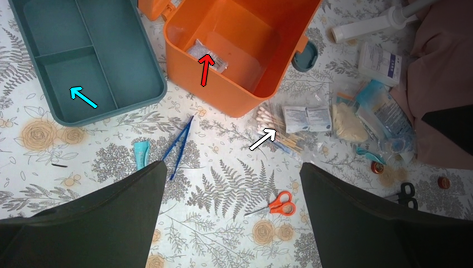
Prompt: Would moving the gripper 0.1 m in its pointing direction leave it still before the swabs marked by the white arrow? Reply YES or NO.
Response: YES

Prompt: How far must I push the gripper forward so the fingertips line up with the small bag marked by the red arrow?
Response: 0.284 m

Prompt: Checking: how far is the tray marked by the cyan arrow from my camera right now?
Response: 0.349 m

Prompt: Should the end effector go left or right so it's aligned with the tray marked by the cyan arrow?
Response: Left

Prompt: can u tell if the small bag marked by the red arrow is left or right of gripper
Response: Left

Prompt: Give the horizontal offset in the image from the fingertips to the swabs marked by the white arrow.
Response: Right: 0.064 m

